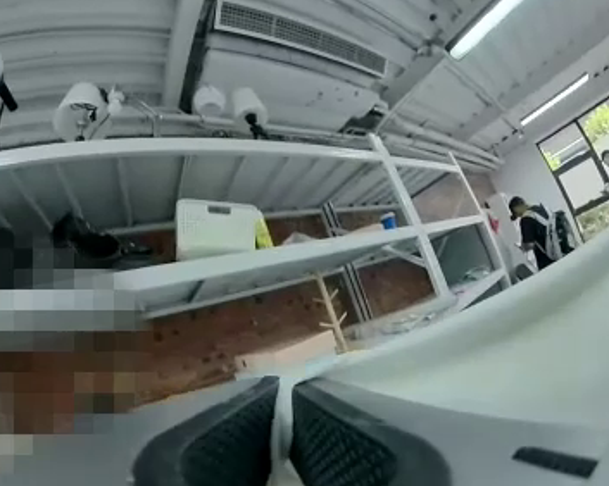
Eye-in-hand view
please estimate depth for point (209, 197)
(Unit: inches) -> 44.3
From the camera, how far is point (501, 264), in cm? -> 170.4
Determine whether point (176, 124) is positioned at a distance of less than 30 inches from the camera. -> no
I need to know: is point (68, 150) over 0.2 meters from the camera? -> yes
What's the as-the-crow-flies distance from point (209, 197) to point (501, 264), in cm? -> 200.3
